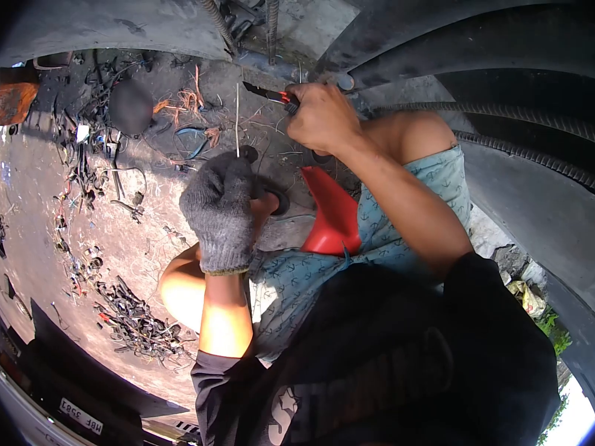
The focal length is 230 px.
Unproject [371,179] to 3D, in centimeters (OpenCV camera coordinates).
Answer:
(8.4, -4.9, 24.8)

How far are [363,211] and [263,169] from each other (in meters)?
0.439

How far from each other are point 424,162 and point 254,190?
227 mm

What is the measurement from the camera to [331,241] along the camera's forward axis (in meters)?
0.392

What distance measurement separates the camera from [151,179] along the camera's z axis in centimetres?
67.7

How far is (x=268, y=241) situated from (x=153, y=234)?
458mm

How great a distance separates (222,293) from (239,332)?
0.064 meters

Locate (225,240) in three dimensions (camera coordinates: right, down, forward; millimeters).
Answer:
(-74, 18, 226)

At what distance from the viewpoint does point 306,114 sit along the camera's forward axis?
0.764 ft

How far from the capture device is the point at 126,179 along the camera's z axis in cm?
65.8

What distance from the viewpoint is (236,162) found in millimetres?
228

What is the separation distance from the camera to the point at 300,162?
738 millimetres

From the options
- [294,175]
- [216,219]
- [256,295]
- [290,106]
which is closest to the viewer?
[216,219]

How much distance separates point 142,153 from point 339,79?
2.338 ft

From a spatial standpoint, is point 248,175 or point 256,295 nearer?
point 248,175

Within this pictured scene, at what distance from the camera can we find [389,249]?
0.337m

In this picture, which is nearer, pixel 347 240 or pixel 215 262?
pixel 215 262

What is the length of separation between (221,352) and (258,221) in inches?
15.45

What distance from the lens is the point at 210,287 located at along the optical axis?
257 mm

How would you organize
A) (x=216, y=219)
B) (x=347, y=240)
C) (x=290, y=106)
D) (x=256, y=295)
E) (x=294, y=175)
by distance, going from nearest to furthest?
(x=216, y=219) → (x=290, y=106) → (x=256, y=295) → (x=347, y=240) → (x=294, y=175)

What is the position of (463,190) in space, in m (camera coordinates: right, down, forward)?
(0.246, -0.050, 0.273)

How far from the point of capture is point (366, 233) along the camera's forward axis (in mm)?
376

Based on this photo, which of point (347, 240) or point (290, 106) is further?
point (347, 240)
